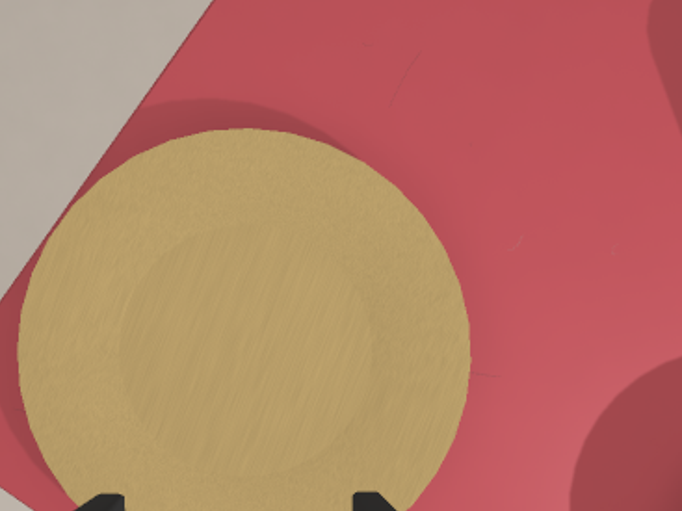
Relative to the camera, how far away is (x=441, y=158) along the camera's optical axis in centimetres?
39.9

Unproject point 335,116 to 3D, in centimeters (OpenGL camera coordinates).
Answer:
(-0.4, 8.0, -39.2)

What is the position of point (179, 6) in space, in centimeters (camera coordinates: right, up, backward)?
(-29.8, 45.9, -123.8)

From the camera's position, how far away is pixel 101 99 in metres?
1.238

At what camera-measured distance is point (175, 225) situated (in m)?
0.382

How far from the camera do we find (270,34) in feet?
1.266

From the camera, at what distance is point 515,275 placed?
0.407m

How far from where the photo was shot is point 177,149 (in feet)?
1.217

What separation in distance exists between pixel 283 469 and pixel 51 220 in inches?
39.52

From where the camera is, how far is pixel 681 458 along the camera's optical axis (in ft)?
1.383

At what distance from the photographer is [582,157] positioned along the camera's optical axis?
405 mm

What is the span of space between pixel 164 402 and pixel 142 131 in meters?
0.156
